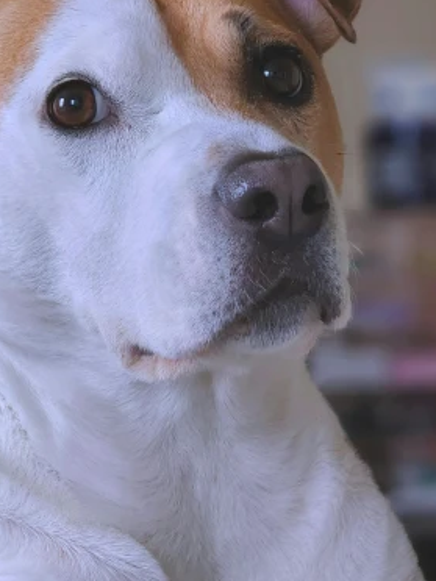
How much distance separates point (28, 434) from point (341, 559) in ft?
0.95

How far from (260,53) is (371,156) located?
6.57 feet

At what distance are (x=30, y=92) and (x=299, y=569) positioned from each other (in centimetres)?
46

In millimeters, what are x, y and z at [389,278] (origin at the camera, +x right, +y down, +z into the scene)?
(404, -28, 3109)

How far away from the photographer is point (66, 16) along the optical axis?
113cm

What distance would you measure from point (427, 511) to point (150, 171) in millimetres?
2154

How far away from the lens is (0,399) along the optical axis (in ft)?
3.66

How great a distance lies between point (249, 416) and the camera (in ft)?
3.68

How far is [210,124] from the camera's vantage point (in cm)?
104

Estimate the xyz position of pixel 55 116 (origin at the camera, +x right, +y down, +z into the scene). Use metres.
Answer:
(-0.14, -0.15, 1.09)

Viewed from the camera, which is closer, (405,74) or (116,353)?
(116,353)

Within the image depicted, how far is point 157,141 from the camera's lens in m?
1.05

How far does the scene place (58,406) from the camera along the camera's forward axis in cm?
109

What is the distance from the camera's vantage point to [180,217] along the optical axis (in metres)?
0.96

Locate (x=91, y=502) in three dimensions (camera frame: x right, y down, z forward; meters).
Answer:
(-0.10, 0.18, 1.08)

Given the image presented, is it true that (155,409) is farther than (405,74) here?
No

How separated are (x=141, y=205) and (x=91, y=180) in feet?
0.24

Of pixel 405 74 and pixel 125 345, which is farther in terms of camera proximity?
pixel 405 74

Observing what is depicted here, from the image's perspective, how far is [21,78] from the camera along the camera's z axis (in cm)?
112

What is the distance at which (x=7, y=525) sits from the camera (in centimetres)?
104

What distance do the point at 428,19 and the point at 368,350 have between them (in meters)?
0.90
